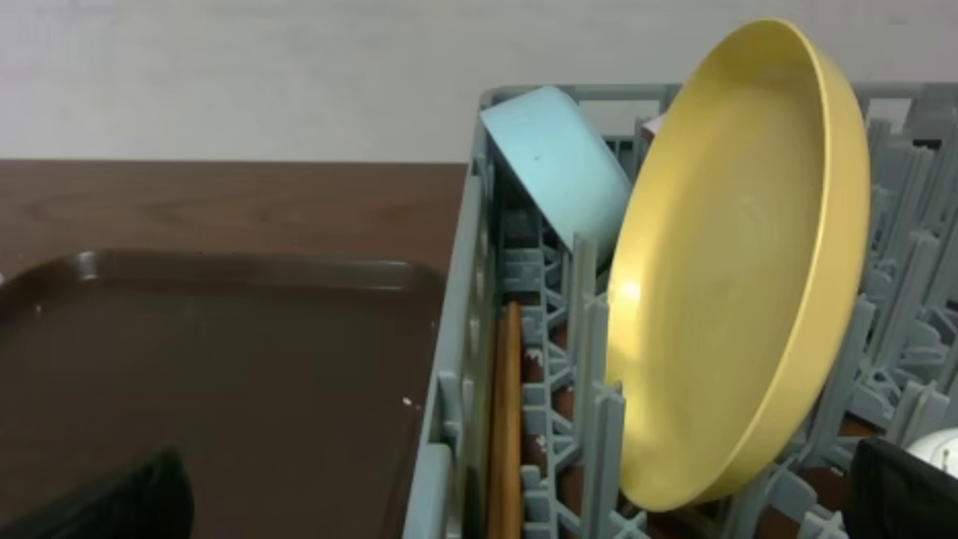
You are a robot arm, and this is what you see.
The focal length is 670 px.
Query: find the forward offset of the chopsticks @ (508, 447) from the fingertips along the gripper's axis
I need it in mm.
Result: approx. 161 mm
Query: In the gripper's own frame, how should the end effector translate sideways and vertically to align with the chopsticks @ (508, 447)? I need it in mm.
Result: right by 1 mm; down by 126 mm
